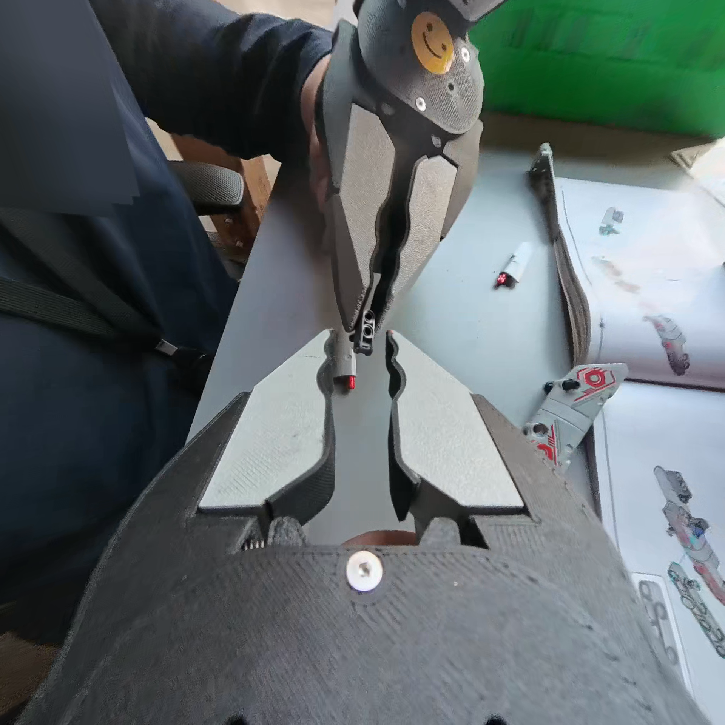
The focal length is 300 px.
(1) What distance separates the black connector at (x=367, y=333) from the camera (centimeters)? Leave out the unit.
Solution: 15.6
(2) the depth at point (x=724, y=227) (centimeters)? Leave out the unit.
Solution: 25.3
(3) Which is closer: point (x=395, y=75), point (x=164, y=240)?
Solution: point (x=395, y=75)
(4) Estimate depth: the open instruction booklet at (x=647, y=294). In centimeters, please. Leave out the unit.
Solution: 20.3
